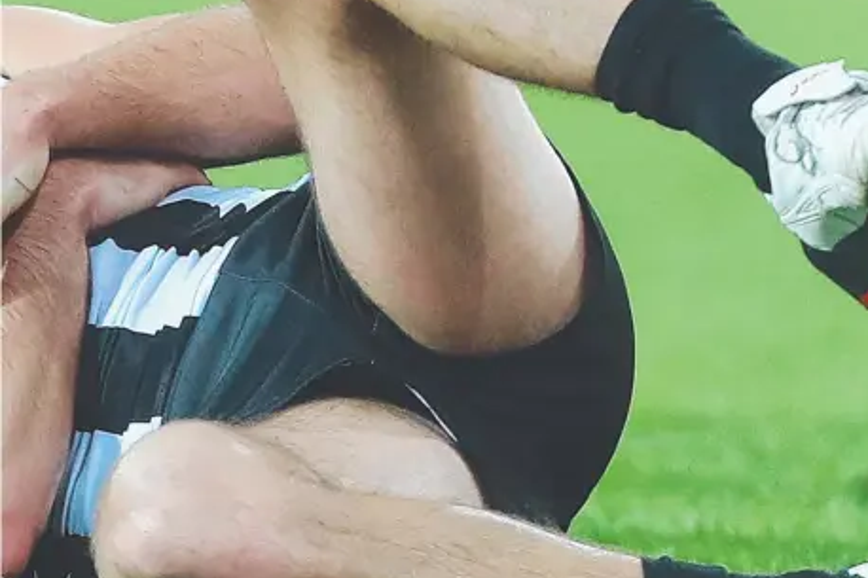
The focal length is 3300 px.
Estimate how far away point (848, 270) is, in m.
1.905
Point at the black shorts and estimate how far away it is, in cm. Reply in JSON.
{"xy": [357, 353], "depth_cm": 227.7}
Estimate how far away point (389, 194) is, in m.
2.238
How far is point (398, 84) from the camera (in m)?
2.205
